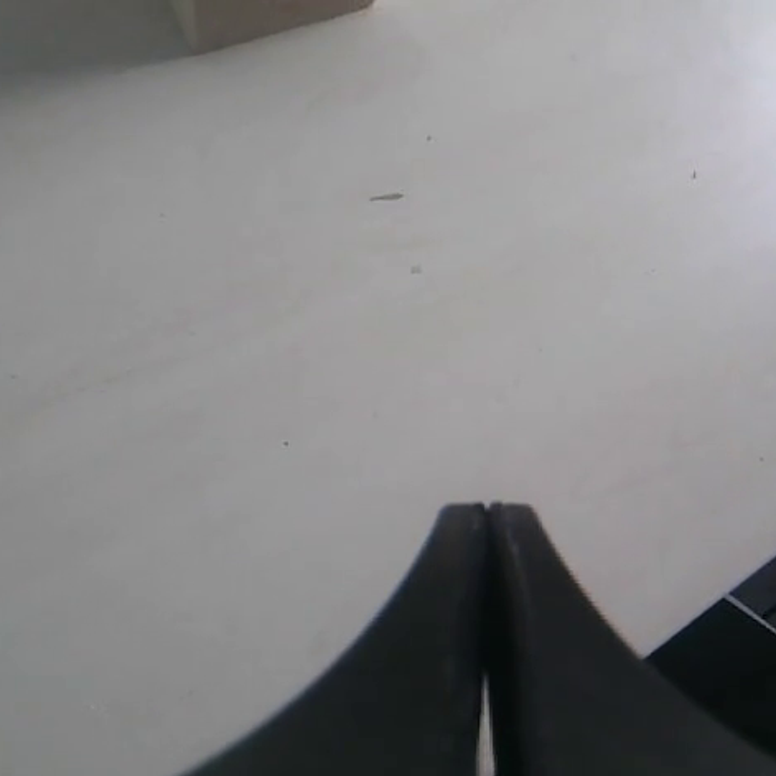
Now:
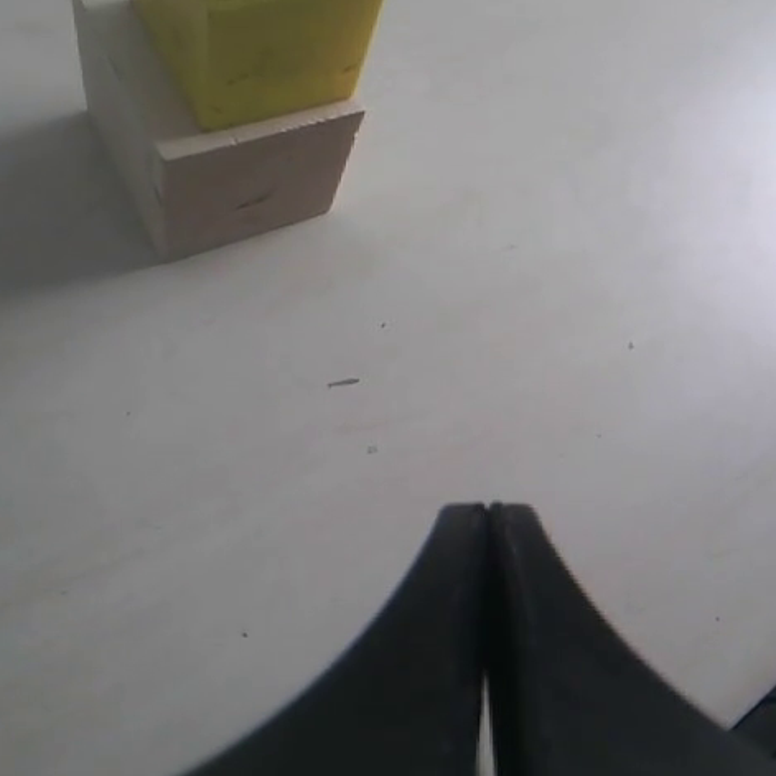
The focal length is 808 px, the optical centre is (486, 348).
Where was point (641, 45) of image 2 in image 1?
out of view
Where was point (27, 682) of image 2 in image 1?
[67, 475]
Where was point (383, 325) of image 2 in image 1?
[427, 138]
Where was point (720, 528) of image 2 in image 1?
[771, 371]
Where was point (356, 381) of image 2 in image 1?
[400, 196]
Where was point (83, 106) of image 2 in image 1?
out of view
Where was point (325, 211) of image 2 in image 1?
[367, 5]
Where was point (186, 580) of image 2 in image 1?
[224, 388]
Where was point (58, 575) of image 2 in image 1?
[95, 374]
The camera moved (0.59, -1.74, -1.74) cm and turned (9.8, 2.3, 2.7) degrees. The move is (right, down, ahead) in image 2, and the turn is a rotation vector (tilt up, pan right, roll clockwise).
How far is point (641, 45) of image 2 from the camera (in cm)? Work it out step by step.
Same point in image 1: out of view, so can't triangulate
Depth by eye ≈ 50.4 cm
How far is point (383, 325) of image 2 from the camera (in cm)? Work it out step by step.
Same point in image 1: (427, 138)
Lens distortion: small
Corrected for the turn = (427, 138) rotated by (-9.8, -2.3, -2.7) degrees = (390, 284)
Parallax in y = 284 - 325 = -41 px
Pixels from centre = 284 - 348 = -64 px
Depth = (focal length * move down - pixels from centre * move ahead) / parallax = (808 * (-1.74) - (-64) * (-1.74)) / (-41) = (-1405.92 - 111.36) / (-41) = -1517.28 / (-41) = 37.0 cm
